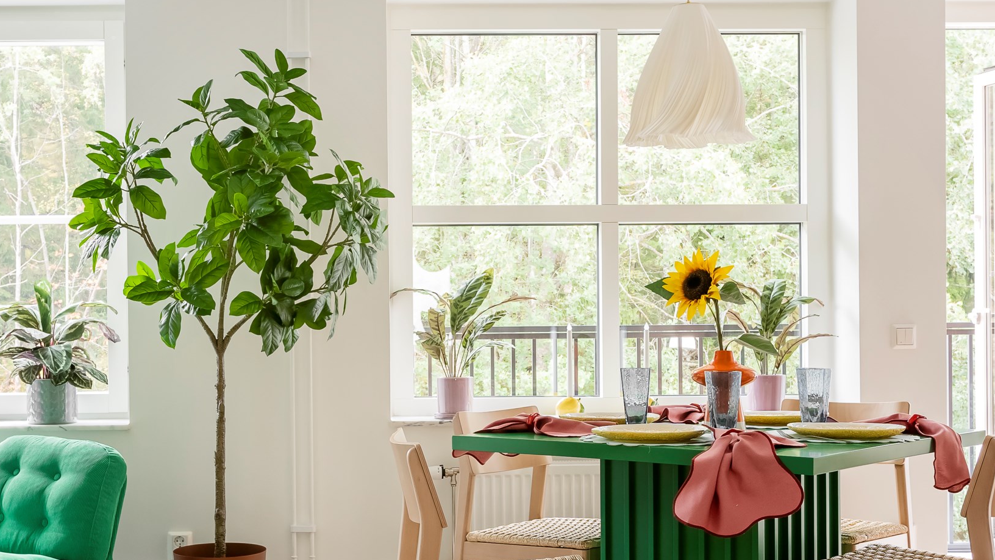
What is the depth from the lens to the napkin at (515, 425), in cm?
357.9
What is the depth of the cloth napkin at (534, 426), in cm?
357.9
